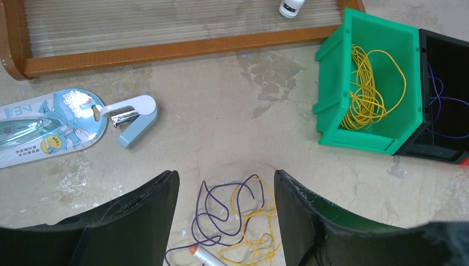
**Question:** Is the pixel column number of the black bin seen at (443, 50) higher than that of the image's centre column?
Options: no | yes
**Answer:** yes

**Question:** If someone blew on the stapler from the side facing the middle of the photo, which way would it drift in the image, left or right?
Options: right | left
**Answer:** left

